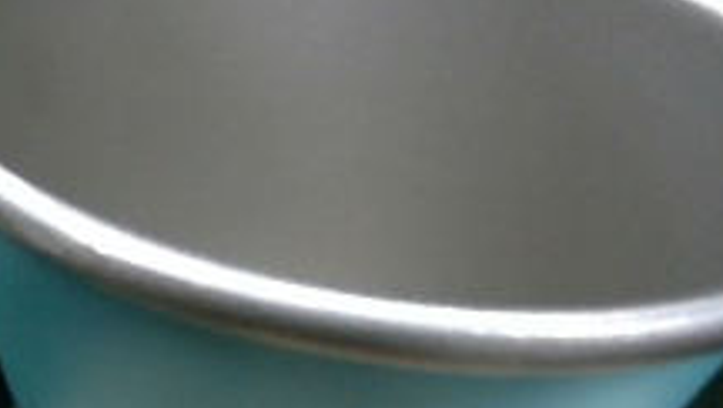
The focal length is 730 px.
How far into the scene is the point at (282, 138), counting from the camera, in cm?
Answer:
About 11.6cm
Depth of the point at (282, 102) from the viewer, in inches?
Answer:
About 4.5in
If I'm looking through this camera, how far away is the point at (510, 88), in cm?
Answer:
About 10.3cm
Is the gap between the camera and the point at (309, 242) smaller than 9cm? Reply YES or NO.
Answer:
NO
